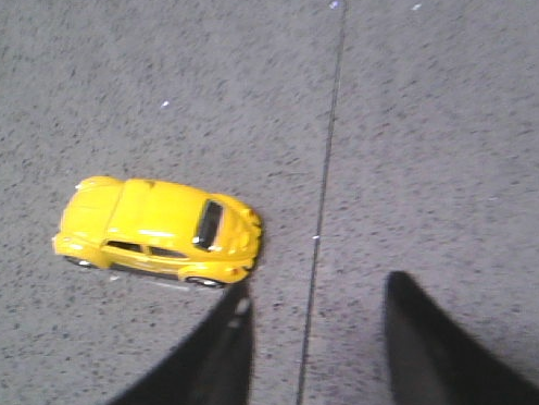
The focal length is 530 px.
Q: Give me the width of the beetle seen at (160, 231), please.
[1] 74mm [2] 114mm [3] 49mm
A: 3
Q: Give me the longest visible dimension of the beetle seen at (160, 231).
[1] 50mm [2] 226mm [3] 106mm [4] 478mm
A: 3
